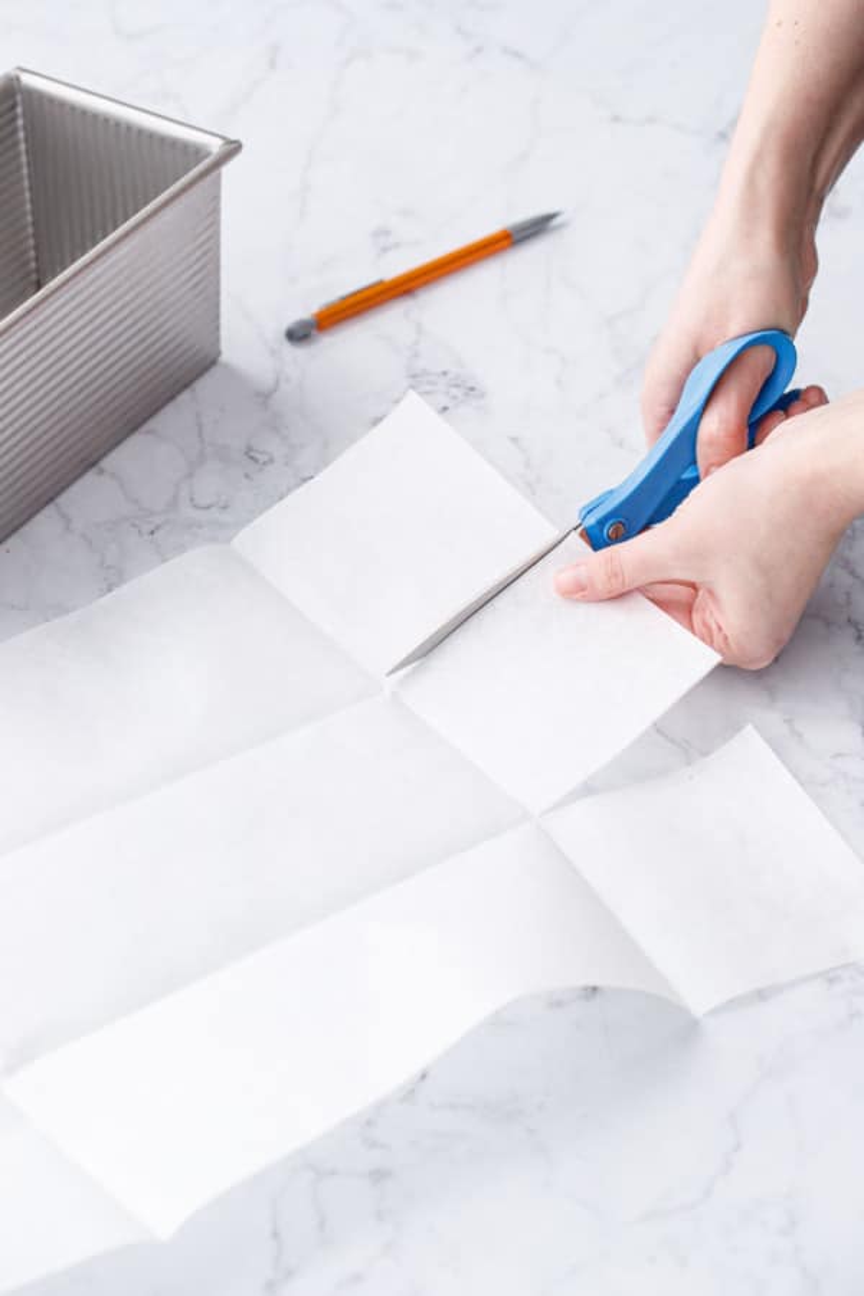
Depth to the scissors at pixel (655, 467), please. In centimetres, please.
96.4 cm

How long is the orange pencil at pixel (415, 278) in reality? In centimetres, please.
13.1 cm

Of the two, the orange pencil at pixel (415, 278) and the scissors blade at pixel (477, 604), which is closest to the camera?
the scissors blade

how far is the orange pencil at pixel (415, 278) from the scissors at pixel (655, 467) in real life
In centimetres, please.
19.1 cm

